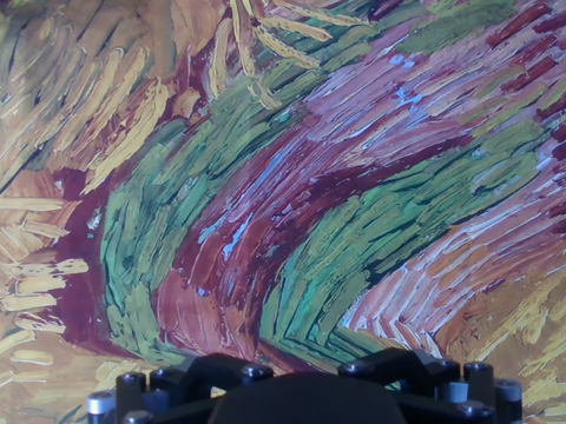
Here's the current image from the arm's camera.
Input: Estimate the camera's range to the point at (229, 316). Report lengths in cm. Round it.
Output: 42 cm.
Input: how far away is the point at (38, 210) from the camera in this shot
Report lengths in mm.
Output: 427 mm.
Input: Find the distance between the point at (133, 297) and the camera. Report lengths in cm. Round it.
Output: 42 cm.
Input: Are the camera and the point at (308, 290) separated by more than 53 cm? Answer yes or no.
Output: No.
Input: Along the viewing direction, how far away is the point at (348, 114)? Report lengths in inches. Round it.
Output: 16 in.
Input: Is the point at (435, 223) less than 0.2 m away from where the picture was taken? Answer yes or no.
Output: No.
